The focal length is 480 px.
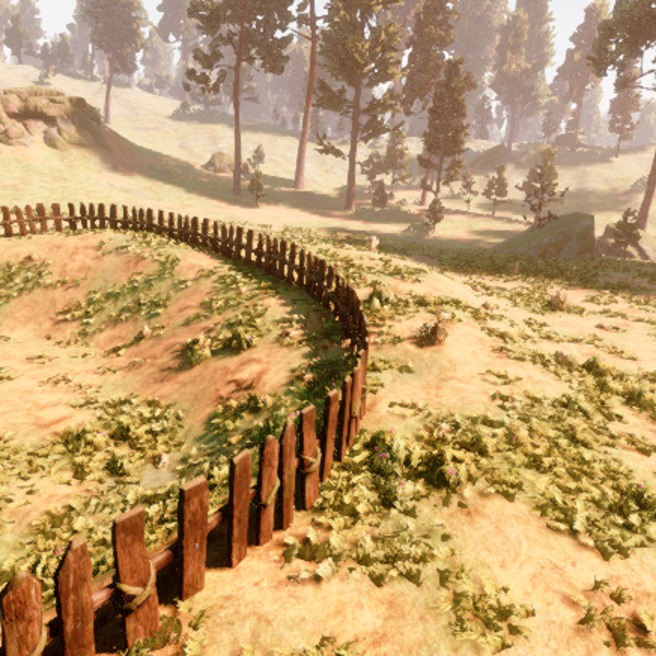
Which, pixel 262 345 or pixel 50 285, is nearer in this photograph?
pixel 262 345

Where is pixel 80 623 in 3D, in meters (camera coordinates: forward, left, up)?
(4.09, 1.93, -2.27)

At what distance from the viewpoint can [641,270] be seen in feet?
93.3

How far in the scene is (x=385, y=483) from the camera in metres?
7.09

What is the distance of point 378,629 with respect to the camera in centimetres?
481

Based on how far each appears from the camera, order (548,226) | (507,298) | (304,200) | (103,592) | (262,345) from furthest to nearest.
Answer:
1. (304,200)
2. (548,226)
3. (507,298)
4. (262,345)
5. (103,592)

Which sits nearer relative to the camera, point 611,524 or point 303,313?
point 611,524

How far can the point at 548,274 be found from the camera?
84.8 ft

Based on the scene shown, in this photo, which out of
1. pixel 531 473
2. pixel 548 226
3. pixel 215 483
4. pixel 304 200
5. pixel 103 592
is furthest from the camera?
pixel 304 200

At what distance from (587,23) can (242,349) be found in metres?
91.8

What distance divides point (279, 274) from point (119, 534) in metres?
12.5

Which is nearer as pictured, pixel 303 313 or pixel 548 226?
pixel 303 313

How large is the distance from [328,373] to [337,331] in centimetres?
203

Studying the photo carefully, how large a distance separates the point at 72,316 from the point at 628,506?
16334 millimetres

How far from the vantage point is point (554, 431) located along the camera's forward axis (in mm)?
8705

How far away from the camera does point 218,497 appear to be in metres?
7.44

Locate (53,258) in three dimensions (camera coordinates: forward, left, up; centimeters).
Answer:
(1835, 1048, 275)

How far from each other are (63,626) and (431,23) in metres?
61.0

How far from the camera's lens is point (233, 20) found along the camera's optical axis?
152ft

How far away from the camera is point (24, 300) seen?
17.2m

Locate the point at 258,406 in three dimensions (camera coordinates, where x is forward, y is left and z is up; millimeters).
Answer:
(10283, 1441, -1580)

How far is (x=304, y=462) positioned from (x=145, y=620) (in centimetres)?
238

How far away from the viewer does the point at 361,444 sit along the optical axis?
811 cm
